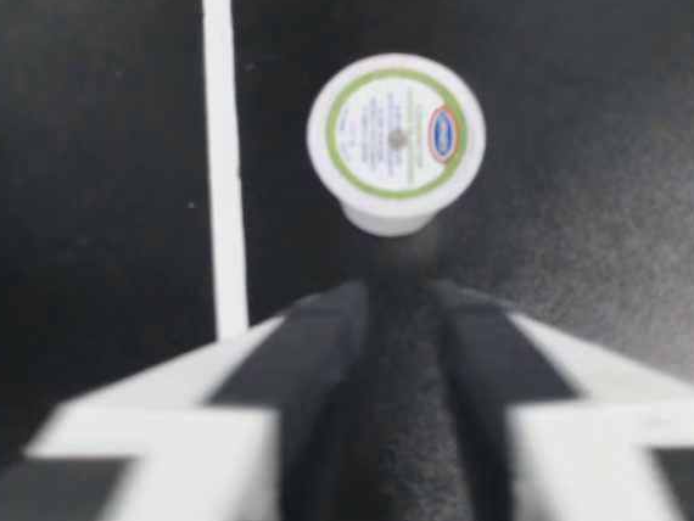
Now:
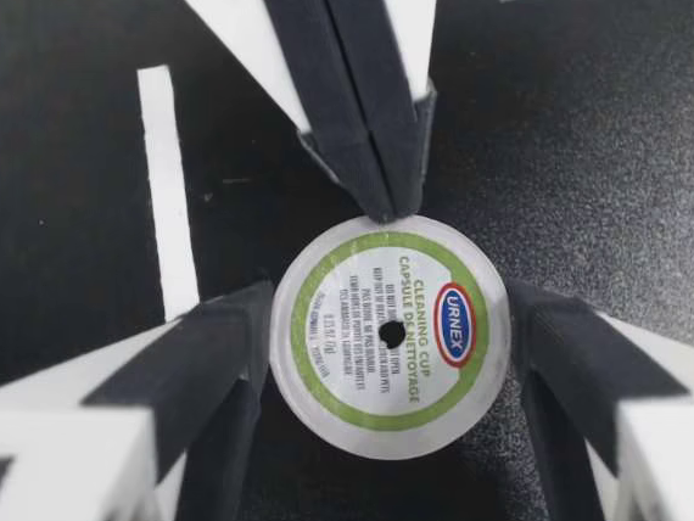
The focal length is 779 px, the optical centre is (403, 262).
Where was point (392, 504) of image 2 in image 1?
[378, 289]
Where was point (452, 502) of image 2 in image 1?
[423, 291]
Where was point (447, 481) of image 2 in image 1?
[420, 276]
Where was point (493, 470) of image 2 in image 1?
[455, 271]
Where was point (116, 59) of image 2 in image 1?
out of view
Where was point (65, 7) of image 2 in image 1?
out of view
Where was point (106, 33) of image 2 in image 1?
out of view
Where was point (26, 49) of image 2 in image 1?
out of view
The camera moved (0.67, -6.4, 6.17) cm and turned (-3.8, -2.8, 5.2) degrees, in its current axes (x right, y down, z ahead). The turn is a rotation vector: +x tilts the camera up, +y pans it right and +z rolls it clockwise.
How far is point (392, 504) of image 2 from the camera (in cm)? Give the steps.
Match in image 1: (378, 289)
Lens distortion: small
Corrected for the turn = (378, 289) rotated by (3.8, 2.8, -5.2) degrees = (416, 238)
Disparity in y = 238 - 504 = -266 px
Pixels from centre = 238 - 262 = -24 px
Depth = (focal length × move down - pixels from centre × move ahead) / disparity = (779 × (-6.4) - (-24) × 6.17) / (-266) = (-4985.6 - (-148.08)) / (-266) = -4837.52 / (-266) = 18.2 cm
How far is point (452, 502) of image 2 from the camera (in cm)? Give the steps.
Match in image 1: (423, 291)
Lens distortion: small
Corrected for the turn = (423, 291) rotated by (3.8, 2.8, -5.2) degrees = (461, 236)
Disparity in y = 236 - 502 = -266 px
Pixels from centre = 236 - 262 = -26 px
Depth = (focal length × move down - pixels from centre × move ahead) / disparity = (779 × (-6.4) - (-26) × 6.17) / (-266) = (-4985.6 - (-160.42)) / (-266) = -4825.18 / (-266) = 18.1 cm
